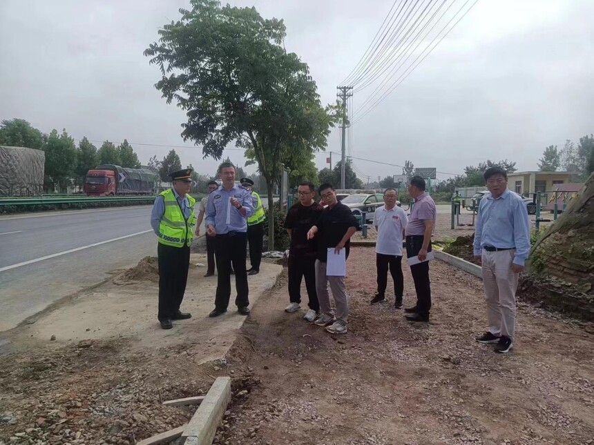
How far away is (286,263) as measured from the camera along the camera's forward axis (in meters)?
8.90

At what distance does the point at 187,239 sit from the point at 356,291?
9.99 ft

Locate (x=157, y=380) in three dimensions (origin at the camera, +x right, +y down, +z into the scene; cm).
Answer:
(-108, 123, 326)

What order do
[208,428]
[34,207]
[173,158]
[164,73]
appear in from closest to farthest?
[208,428]
[164,73]
[34,207]
[173,158]

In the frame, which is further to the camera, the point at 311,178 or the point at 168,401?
the point at 311,178

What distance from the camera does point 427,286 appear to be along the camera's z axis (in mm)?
5008

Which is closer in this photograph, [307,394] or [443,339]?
[307,394]

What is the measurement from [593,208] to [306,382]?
190 inches

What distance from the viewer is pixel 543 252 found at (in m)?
6.09

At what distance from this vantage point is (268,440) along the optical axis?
2709 mm

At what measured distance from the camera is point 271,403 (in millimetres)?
3154

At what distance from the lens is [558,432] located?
109 inches

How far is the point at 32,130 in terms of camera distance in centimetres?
4497

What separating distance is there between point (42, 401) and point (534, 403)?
358 centimetres

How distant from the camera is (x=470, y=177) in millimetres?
70562

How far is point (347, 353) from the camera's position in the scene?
4.06 metres

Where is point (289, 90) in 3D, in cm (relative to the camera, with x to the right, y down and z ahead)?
(-16, -261, 826)

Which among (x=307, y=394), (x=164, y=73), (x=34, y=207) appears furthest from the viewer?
(x=34, y=207)

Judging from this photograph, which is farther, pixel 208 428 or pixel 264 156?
pixel 264 156

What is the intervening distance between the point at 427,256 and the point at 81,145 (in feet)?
178

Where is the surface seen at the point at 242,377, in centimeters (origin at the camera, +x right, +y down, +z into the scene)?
(-45, 130, 351)

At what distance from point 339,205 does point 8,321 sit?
4.21 m

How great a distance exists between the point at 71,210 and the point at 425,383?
26485 mm
